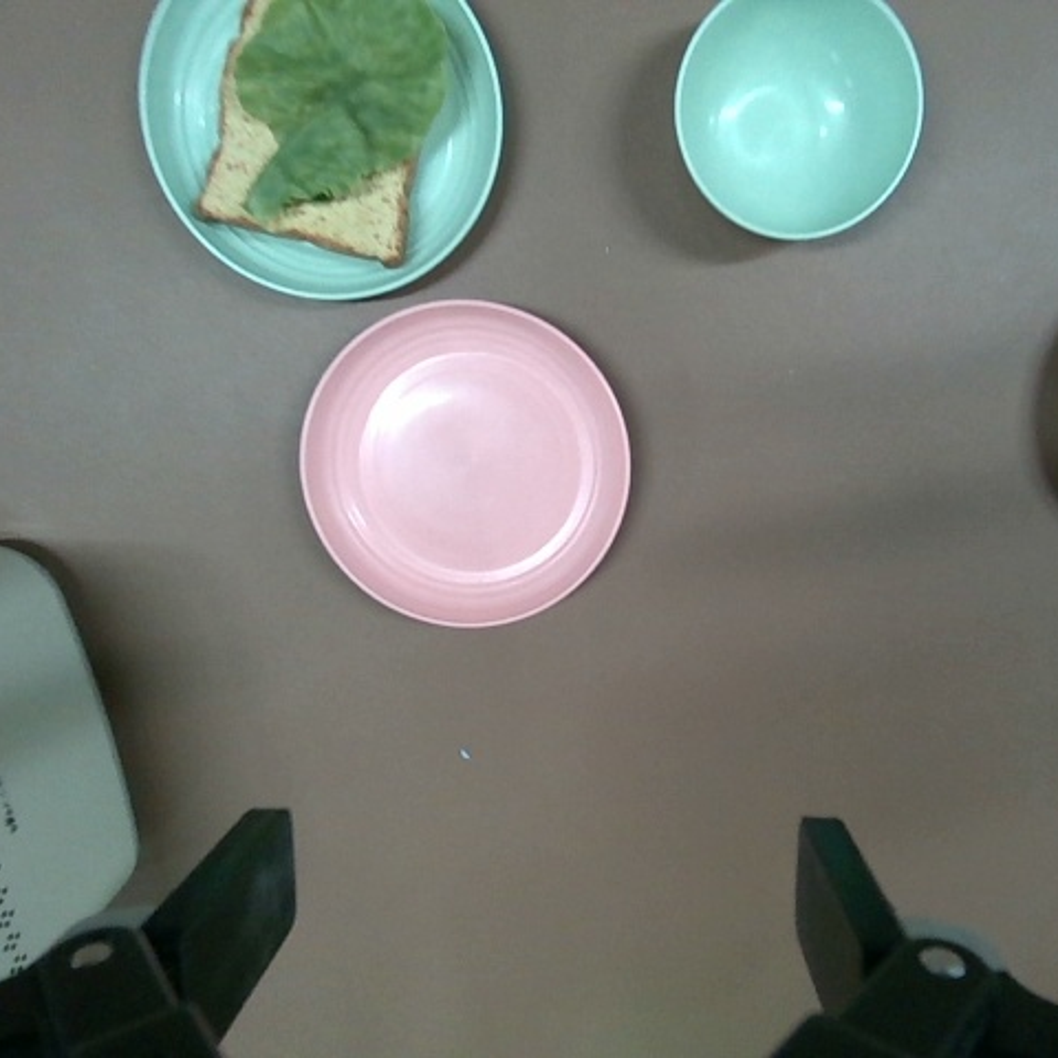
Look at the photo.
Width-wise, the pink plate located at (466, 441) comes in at 20.0 cm.
